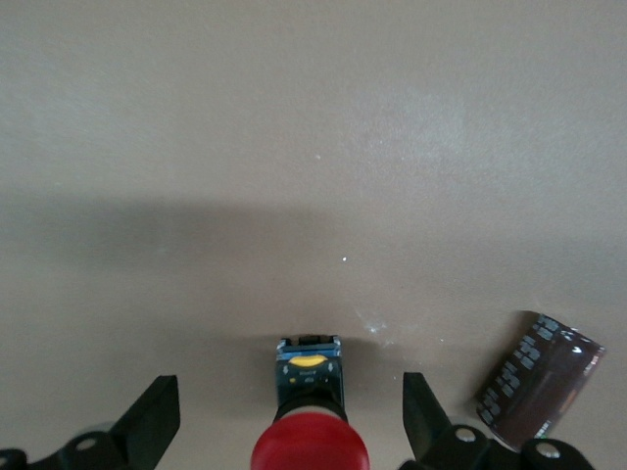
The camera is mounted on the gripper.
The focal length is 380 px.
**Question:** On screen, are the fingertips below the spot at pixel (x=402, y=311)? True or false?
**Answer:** true

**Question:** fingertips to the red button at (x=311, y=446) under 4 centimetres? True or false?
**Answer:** false

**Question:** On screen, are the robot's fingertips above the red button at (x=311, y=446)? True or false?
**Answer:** true

